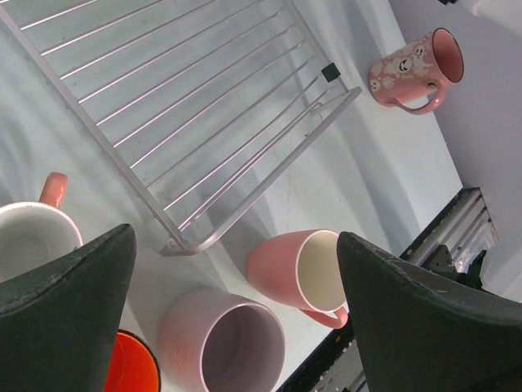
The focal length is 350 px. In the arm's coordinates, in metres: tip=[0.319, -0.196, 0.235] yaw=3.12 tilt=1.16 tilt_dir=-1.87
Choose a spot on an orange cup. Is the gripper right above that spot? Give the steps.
Orange cup: pixel (134, 367)
Where the gripper would land: (113, 256)
Error right in the image ≈ 0.013 m
Error up in the image ≈ -0.094 m
Image right, in the arm's axes = (cos(yaw), sin(yaw)) = (cos(3.12), sin(3.12)) = (-1.000, 0.022)
Image up, in the arm's axes = (-sin(yaw), cos(yaw)) = (-0.022, -1.000)
Move = error right * image right + error up * image up = 0.013 * (-1.000, 0.022) + (-0.094) * (-0.022, -1.000) = (-0.011, 0.094) m
New position = tip + move = (0.319, -0.196) + (-0.011, 0.094) = (0.308, -0.102) m
Length of the move = sqrt((-0.011)^2 + 0.094^2) = 0.095 m
Lined up (within 0.02 m)? 0.095 >= 0.02, so no
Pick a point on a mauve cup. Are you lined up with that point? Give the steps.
Mauve cup: pixel (220, 342)
Where the gripper would land: (113, 256)
Error right in the image ≈ 0.118 m
Error up in the image ≈ -0.091 m
Image right, in the arm's axes = (cos(yaw), sin(yaw)) = (cos(3.12), sin(3.12)) = (-1.000, 0.022)
Image up, in the arm's axes = (-sin(yaw), cos(yaw)) = (-0.022, -1.000)
Move = error right * image right + error up * image up = 0.118 * (-1.000, 0.022) + (-0.091) * (-0.022, -1.000) = (-0.116, 0.094) m
New position = tip + move = (0.319, -0.196) + (-0.116, 0.094) = (0.203, -0.102) m
Length of the move = sqrt((-0.116)^2 + 0.094^2) = 0.149 m
Lined up (within 0.02 m)? 0.149 >= 0.02, so no
